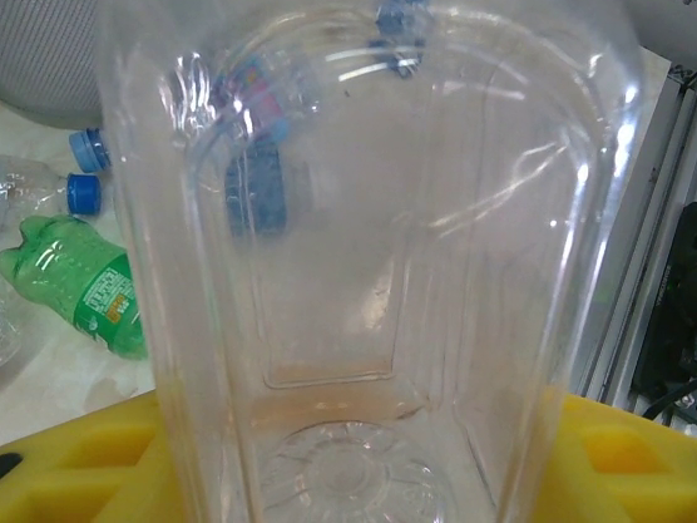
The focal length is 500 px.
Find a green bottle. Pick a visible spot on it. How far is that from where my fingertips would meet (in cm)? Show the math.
Where the fingertips would meet: pixel (361, 406), depth: about 9.4 cm
Green bottle: pixel (69, 271), depth: about 31.3 cm
Ahead = object depth - fingertip depth = 31.3 - 9.4 = 21.9 cm
Right of the fingertips: about -18.5 cm
Down from the fingertips: about -0.5 cm
Distance = sqrt(ahead^2 + right^2 + down^2) = sqrt(21.9^2 + (-18.5)^2 + (-0.5)^2) = 28.7 cm
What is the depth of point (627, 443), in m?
0.067
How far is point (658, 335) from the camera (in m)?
0.403
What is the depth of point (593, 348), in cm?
39.8
